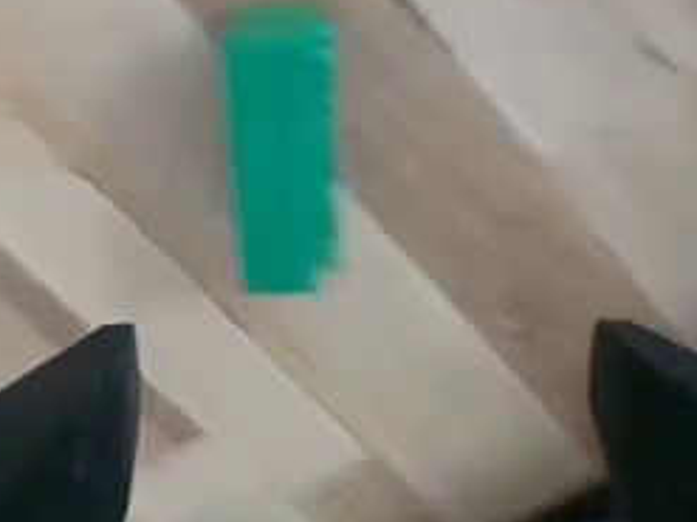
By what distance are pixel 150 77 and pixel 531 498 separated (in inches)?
7.09

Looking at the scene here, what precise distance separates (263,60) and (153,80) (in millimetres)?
46

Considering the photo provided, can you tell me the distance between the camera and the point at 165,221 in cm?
25.3

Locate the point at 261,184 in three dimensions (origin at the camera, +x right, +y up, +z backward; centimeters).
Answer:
(-2.1, 1.8, -21.3)

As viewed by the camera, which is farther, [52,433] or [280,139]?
[280,139]

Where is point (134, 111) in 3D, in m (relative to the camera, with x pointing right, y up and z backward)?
(-0.057, 0.040, -0.236)

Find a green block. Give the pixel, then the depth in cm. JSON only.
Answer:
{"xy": [277, 148], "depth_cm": 20.9}

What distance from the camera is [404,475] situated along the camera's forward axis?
0.300 meters

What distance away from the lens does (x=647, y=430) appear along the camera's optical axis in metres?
0.095

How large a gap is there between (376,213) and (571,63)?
64 mm

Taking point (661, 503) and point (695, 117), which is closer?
point (661, 503)

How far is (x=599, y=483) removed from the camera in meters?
0.299

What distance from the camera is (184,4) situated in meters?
0.222

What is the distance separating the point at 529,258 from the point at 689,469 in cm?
17.4

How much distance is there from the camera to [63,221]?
0.831ft

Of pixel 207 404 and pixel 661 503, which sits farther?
pixel 207 404

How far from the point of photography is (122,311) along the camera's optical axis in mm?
269

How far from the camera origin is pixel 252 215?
0.709 ft
